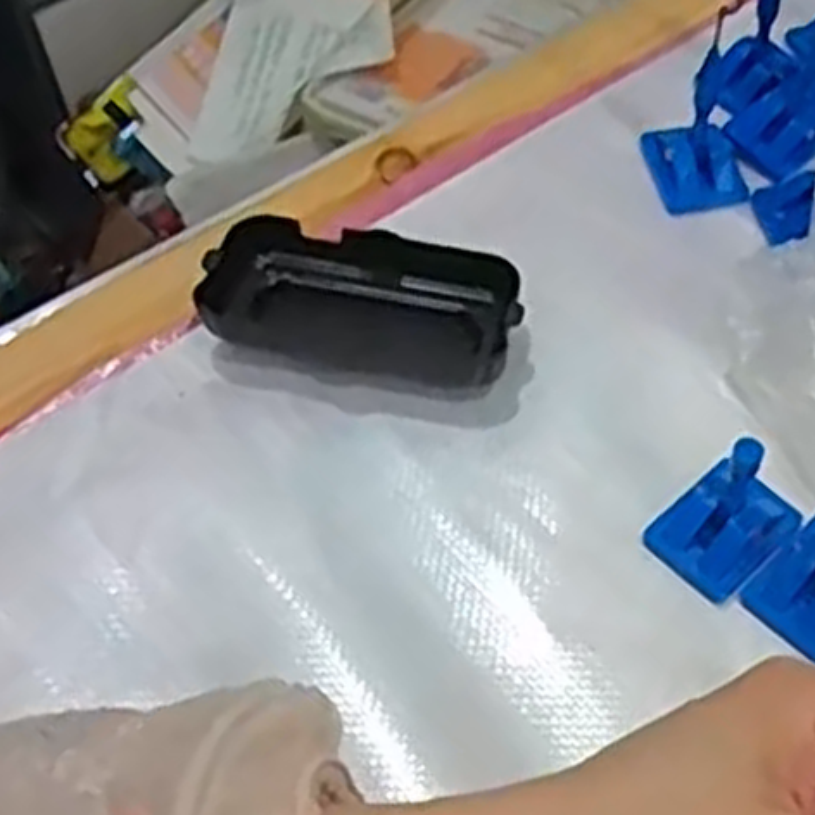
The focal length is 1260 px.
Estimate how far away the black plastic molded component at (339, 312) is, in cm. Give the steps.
Opposite edges: (201, 265), (522, 319)
Real span ≈ 11.7 cm
Span in the image = √((522 - 201)² + (319 - 265)²) = 326 px
Depth = focal length × real span / span in the image = 1260 × 11.7 / 326 = 45.2 cm
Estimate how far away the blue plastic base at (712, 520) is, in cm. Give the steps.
Opposite edges: (653, 554), (763, 447)
Real span ≈ 4.8 cm
Span in the image = √((763 - 653)² + (554 - 447)²) = 153 px
Depth = focal length × real span / span in the image = 1260 × 4.8 / 153 = 39.5 cm
